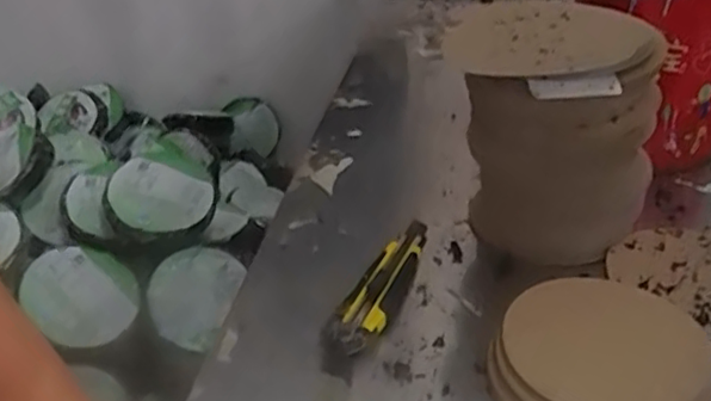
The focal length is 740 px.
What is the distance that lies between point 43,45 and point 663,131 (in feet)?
4.723

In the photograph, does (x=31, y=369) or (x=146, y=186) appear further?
(x=146, y=186)

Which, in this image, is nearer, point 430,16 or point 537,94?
point 537,94

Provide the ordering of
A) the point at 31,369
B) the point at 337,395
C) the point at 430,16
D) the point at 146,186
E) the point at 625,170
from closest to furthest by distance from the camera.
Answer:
the point at 31,369, the point at 337,395, the point at 625,170, the point at 146,186, the point at 430,16

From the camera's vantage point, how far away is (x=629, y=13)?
601 millimetres

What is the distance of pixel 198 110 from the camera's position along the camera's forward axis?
1.649 metres

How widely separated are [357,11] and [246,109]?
382 mm

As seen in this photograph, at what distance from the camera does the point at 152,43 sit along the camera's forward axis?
169.5cm

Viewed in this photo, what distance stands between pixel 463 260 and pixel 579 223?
4.09 inches

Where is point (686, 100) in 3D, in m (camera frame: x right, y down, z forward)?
(0.311, -0.093, 0.693)

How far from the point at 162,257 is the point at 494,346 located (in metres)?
0.623

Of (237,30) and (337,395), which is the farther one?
(237,30)

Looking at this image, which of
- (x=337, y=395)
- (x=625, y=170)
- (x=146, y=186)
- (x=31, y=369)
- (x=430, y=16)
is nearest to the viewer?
(x=31, y=369)

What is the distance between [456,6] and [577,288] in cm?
70.1

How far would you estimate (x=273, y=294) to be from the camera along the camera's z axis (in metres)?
0.612

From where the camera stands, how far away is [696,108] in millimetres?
697

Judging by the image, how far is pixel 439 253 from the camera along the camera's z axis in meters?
0.654

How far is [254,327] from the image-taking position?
0.581m

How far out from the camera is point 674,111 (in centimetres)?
68.2

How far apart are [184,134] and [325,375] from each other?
0.929m

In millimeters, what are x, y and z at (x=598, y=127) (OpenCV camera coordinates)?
(183, -55, 555)

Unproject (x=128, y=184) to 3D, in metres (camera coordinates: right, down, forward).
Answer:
(-0.327, -0.023, 1.063)

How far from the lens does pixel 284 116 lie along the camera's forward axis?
1.671 m
